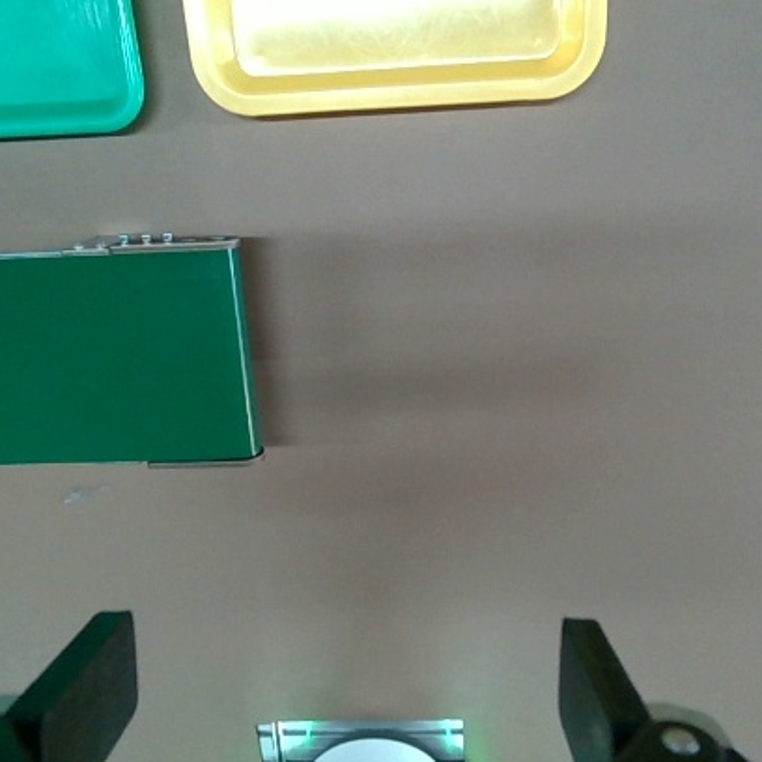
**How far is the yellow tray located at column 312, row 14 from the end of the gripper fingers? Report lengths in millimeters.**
433

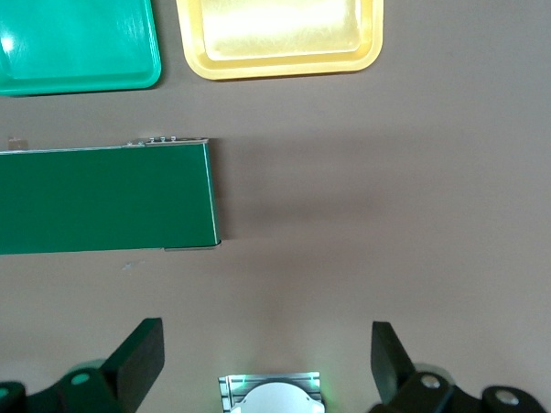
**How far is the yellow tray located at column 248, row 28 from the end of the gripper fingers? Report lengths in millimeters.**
439

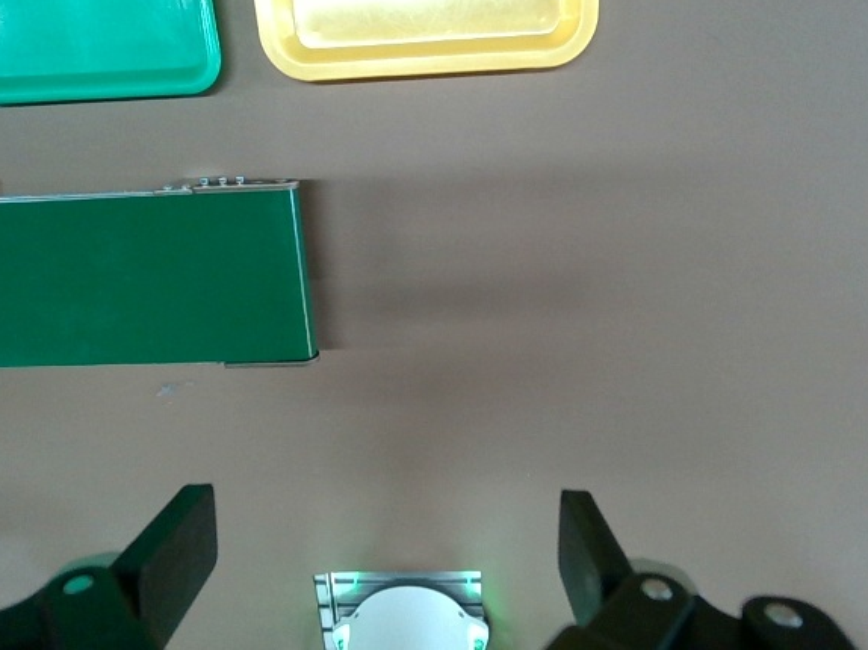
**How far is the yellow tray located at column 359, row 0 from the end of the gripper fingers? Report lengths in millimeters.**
429

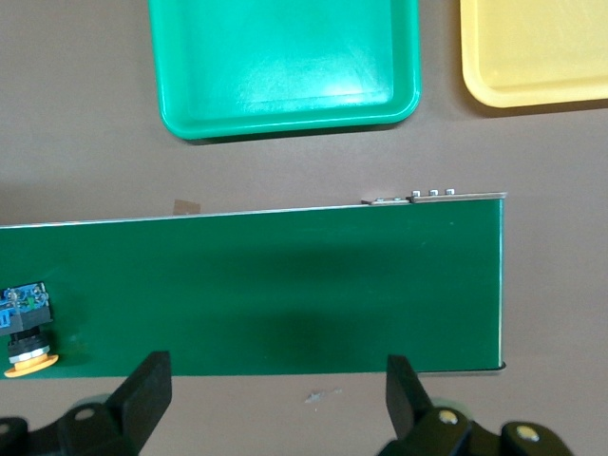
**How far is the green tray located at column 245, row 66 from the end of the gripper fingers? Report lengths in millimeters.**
310

